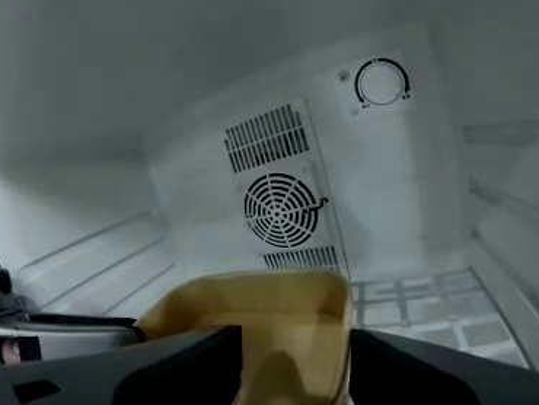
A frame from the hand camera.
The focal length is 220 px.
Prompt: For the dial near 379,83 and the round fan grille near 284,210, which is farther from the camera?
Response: round fan grille

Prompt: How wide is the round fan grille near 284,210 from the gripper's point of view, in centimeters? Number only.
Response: 8.1

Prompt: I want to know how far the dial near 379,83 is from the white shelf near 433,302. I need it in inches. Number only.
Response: 7.4

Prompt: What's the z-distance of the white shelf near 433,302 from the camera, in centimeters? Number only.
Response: 15.7

